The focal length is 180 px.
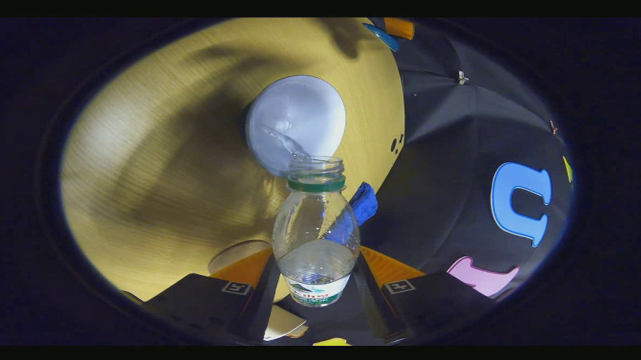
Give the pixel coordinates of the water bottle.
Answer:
(316,241)

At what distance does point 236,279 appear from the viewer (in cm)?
8.0

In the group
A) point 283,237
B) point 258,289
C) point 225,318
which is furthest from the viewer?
point 283,237

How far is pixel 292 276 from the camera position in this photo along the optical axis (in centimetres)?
10.4

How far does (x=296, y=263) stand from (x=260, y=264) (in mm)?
27

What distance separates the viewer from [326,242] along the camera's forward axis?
3.96 inches

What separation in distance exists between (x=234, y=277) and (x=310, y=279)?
0.051 metres

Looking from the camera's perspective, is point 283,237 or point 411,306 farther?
point 283,237

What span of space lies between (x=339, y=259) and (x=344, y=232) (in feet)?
0.069

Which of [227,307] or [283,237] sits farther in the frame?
[283,237]

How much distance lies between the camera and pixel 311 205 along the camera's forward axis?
0.102m

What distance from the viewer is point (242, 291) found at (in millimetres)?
64

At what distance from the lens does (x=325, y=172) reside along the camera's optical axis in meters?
0.098

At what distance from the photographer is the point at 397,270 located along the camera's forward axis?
0.093m

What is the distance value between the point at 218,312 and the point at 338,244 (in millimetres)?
82

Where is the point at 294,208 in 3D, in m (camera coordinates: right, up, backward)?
(-0.015, -0.019, -0.104)

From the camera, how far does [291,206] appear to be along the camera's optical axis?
0.106 meters

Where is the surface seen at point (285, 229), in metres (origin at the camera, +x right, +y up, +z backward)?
(-0.022, -0.034, -0.104)
